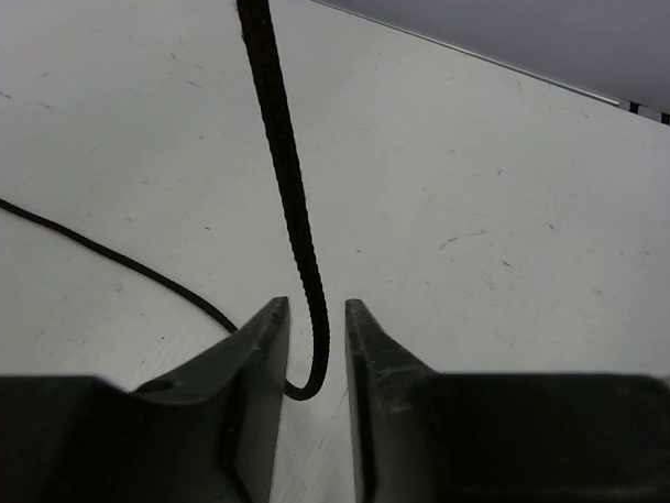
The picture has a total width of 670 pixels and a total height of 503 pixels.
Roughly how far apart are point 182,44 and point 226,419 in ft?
1.259

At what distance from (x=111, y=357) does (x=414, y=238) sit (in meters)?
0.178

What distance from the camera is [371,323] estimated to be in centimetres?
11.7

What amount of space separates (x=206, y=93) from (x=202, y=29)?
0.325 feet

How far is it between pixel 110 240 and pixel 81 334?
0.190 feet

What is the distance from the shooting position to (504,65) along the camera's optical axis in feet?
1.482

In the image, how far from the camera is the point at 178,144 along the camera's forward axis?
0.296m

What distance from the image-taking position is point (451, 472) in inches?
1.22

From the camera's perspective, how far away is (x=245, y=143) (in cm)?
30.4

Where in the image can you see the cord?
(275, 134)

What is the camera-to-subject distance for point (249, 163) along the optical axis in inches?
11.48

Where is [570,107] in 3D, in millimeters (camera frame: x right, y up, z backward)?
(205, 126, -377)

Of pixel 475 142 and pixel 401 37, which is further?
pixel 401 37

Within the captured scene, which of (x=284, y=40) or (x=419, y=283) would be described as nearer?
(x=419, y=283)

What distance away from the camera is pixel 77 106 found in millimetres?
309

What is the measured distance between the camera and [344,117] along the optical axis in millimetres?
334

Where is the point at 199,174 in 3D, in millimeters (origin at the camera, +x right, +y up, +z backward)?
(-88, 50, -281)

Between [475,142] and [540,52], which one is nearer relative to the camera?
[475,142]
